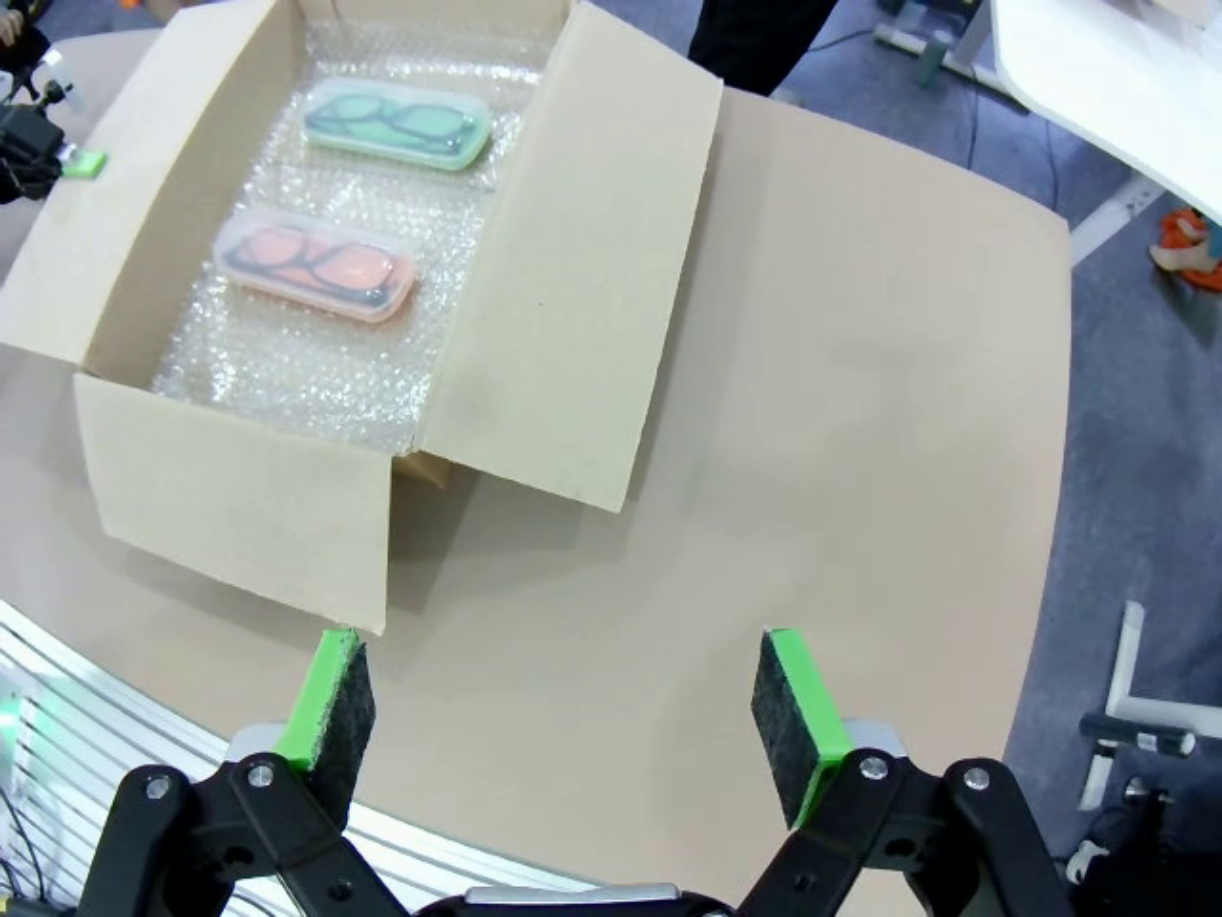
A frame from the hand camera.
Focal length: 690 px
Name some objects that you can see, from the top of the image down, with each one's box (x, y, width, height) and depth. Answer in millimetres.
- open cardboard box: [0, 0, 720, 632]; 390 mm
- bubble wrap: [151, 23, 399, 432]; 447 mm
- green glasses case: [304, 78, 187, 92]; 465 mm

